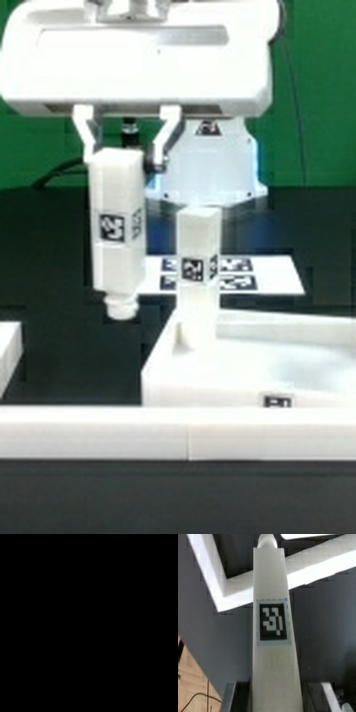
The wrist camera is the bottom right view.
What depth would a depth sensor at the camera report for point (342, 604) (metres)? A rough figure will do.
about 0.31m
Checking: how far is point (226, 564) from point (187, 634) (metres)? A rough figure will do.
about 0.17m
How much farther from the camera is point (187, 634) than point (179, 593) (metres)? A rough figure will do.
about 0.06m
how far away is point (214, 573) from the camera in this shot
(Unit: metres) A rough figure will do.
about 0.23m
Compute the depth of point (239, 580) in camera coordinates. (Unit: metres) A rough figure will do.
about 0.26m
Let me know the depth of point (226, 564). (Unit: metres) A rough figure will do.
about 0.26m
